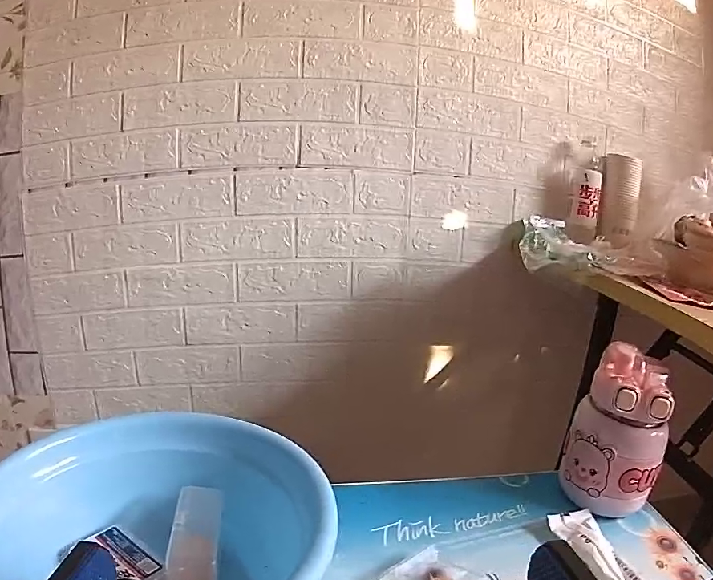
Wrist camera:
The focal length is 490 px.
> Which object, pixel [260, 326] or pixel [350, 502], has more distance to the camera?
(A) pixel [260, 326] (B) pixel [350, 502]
A
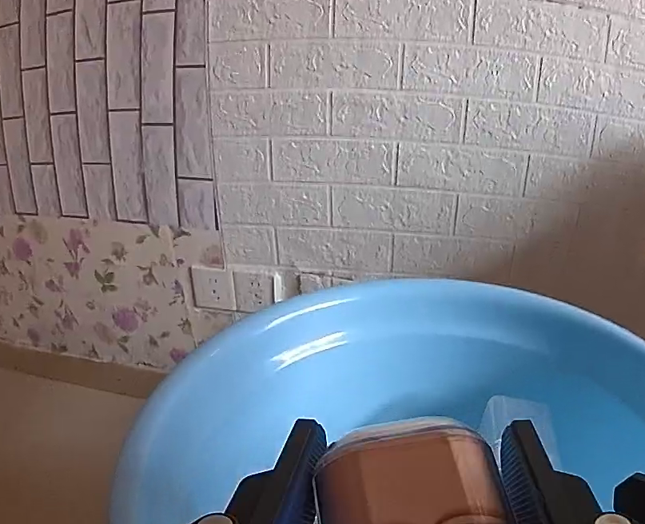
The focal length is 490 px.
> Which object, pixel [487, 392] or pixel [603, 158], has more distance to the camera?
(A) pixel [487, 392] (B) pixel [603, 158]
B
